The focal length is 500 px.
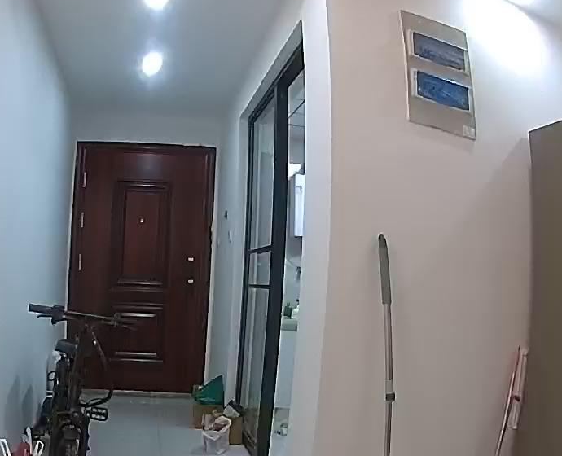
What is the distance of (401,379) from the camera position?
5.615ft

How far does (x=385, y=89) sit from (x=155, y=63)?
6.398ft

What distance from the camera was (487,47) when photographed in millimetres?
2039

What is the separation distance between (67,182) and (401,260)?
2.900m

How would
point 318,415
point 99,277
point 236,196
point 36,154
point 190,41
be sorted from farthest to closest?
point 99,277
point 236,196
point 190,41
point 36,154
point 318,415

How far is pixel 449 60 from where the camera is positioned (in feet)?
6.402

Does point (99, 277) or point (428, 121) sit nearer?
point (428, 121)

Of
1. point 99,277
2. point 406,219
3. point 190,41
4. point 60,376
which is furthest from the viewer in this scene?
point 99,277

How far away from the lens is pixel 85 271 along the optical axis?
400.6 centimetres

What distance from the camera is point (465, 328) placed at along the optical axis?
1.819 m

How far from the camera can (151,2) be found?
242.7 centimetres

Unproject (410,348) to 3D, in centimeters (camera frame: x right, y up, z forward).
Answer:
(47.6, -40.7, 173.7)

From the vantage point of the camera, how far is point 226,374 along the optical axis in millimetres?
3481

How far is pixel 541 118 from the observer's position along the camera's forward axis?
6.819ft

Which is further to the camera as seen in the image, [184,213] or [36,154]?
[184,213]

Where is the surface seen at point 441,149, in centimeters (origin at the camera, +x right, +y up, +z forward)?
(62.7, 33.0, 188.4)

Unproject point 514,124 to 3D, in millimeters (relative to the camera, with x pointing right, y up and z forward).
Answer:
(1031, 505, 2015)

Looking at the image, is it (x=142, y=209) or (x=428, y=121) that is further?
(x=142, y=209)

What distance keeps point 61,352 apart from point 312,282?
54.46 inches

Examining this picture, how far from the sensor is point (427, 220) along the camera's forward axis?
182.4 centimetres

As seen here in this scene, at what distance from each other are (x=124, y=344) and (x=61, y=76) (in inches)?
89.39

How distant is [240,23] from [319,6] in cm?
87.9

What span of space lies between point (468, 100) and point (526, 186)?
0.424 metres
